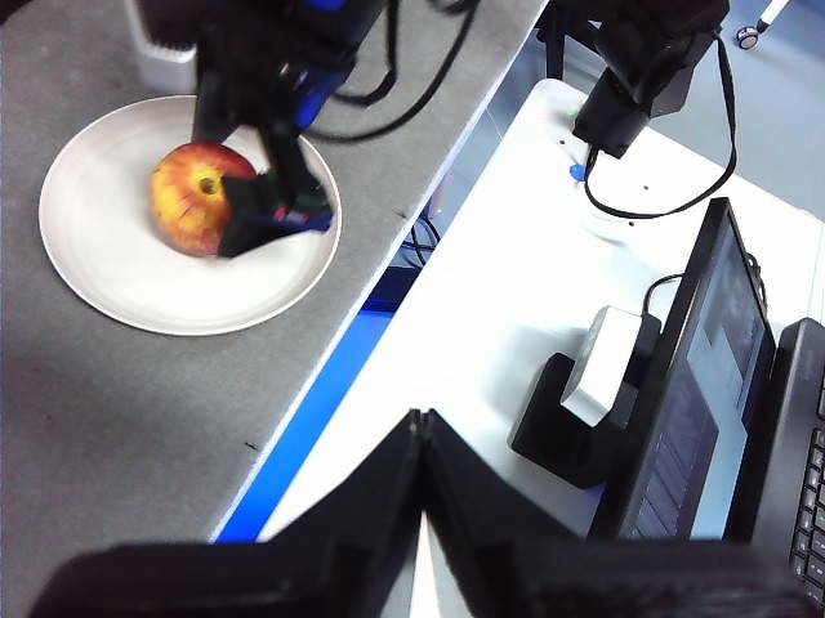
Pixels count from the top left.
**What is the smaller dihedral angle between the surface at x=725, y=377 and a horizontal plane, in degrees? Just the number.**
39

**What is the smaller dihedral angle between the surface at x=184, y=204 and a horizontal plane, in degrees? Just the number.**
32

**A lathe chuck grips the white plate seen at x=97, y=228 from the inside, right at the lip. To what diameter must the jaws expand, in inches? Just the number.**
7.3

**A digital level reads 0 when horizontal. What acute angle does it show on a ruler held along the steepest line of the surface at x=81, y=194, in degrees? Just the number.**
19

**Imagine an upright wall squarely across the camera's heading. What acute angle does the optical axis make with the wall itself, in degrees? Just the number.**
28

